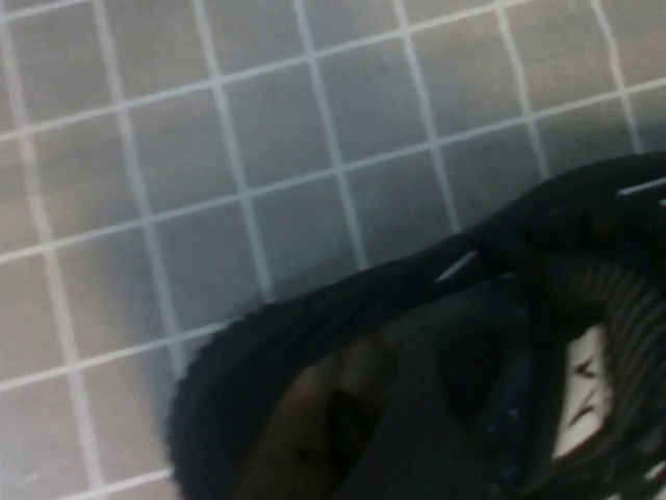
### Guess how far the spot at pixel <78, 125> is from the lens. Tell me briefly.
The spot at pixel <78, 125> is at a depth of 0.250 meters.

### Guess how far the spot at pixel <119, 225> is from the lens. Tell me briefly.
The spot at pixel <119, 225> is at a depth of 0.247 meters.

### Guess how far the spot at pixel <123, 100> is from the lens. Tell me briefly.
The spot at pixel <123, 100> is at a depth of 0.252 meters.

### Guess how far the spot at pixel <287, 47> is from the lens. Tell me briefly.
The spot at pixel <287, 47> is at a depth of 0.255 meters.

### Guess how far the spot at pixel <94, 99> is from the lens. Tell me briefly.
The spot at pixel <94, 99> is at a depth of 0.252 meters.

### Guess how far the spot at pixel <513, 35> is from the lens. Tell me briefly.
The spot at pixel <513, 35> is at a depth of 0.258 meters.

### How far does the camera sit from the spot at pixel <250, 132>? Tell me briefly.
Relative to the camera, the spot at pixel <250, 132> sits at a depth of 0.251 meters.

